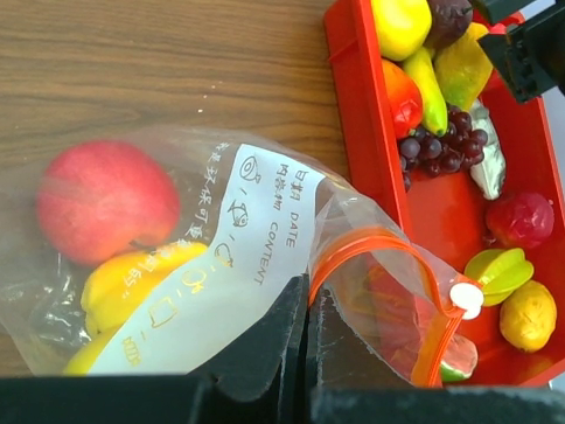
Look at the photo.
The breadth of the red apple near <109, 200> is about 8.1 cm.
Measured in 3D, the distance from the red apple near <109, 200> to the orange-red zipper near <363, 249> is 18.8 cm.
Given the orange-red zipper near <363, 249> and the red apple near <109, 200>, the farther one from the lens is the red apple.
